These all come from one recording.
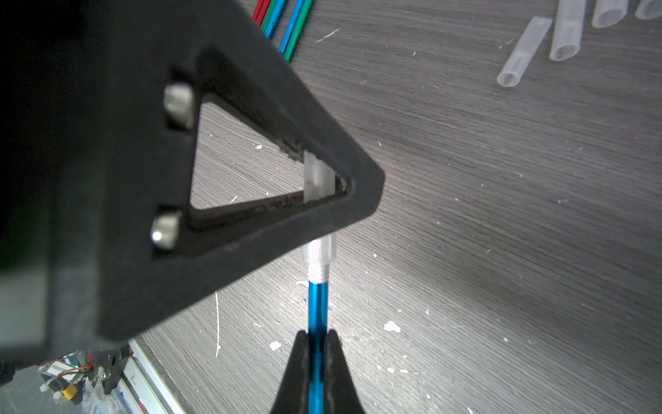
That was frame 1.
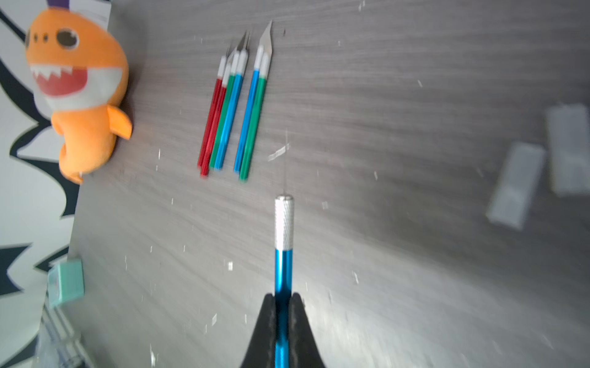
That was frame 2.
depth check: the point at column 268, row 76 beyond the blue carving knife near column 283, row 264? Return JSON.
{"value": true}
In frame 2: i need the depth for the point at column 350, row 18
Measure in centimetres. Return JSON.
{"value_cm": 16.4}
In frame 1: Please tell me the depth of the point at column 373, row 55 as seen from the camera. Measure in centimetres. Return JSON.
{"value_cm": 19.7}
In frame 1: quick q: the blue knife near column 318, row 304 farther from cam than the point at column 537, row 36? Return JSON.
{"value": false}
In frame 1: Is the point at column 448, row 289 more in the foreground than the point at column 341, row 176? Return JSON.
{"value": false}
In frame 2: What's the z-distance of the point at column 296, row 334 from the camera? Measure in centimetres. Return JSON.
{"value_cm": 7.0}
